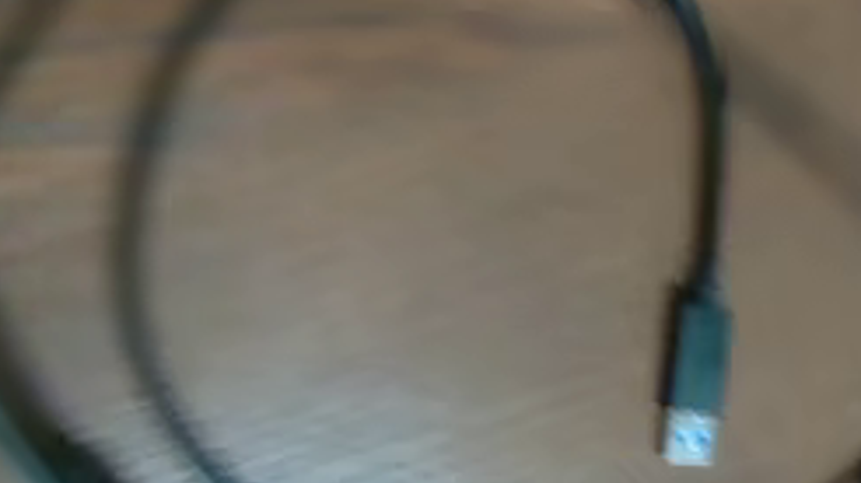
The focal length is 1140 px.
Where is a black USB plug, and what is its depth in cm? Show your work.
Location: (698, 358)
Opposite edges: (687, 465), (705, 287)
Apparent span = sqrt((705 - 687)^2 + (465 - 287)^2) = 179 px
True span ≈ 4.5 cm
Distance from the camera = focal length * true span / apparent span = 1140 * 4.5 / 179 = 28.7 cm
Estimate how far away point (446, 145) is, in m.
0.262
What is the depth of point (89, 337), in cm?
23.7
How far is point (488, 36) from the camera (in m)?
0.265
